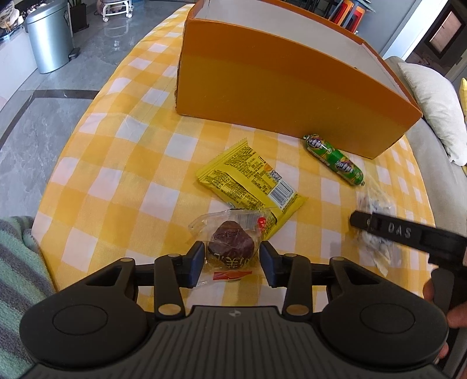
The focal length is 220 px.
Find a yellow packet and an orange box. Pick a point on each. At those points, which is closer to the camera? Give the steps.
Yellow packet: pixel (237, 175), depth ≈ 18.4 cm
Orange box: pixel (268, 65), depth ≈ 16.2 cm
Comparison: 16.2 < 18.4
Closer: orange box
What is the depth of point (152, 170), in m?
0.183
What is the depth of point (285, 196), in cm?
19.2
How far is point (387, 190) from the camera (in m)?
0.255
